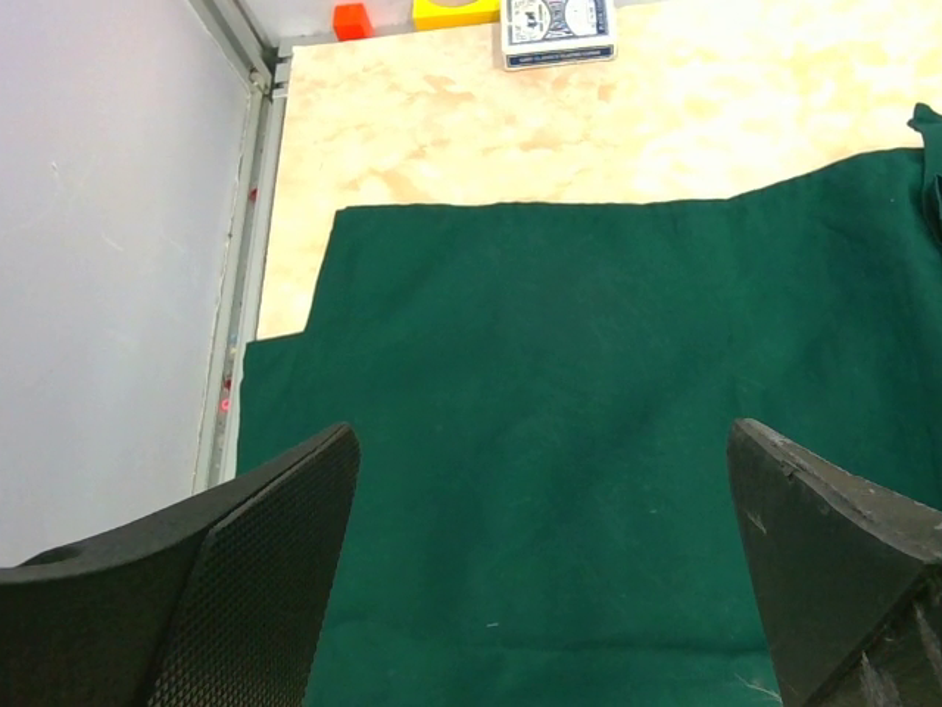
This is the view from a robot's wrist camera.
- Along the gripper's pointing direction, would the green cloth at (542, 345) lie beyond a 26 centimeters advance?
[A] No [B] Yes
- [A] No
